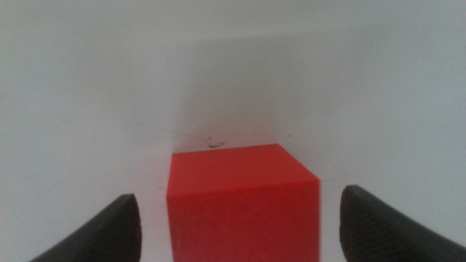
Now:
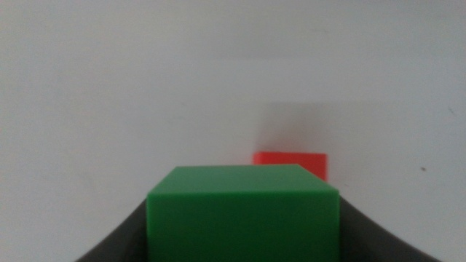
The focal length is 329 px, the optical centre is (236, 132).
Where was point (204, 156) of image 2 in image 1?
[76, 176]
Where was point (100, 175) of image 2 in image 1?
out of view
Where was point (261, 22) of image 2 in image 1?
out of view
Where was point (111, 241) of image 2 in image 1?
on the gripper
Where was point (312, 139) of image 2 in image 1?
[287, 119]
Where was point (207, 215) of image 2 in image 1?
moved
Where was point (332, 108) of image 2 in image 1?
[325, 53]
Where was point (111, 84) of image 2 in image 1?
out of view
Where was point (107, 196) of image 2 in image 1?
out of view
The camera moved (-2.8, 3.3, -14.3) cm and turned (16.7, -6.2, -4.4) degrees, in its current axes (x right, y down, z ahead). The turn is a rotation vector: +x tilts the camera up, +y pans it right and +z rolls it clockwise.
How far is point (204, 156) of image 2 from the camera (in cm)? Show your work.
Match in image 1: (76, 176)
Lens distortion: small
With the camera's turn undone = (76, 176) rotated by (-16.7, 6.2, 4.4) degrees = (101, 264)
Shift in y = 264 - 156 = 108 px
Pixels from centre = 264 - 132 = 132 px
Depth = (focal length × move down - pixels from centre × move ahead) / shift = (329 × 3.3 - 132 × (-14.3)) / 108 = (1085.7 - (-1887.6)) / 108 = 2973.3 / 108 = 27.5 cm
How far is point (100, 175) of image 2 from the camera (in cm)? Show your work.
Match in image 1: out of view, so can't triangulate
Depth by eye ≈ 27.1 cm
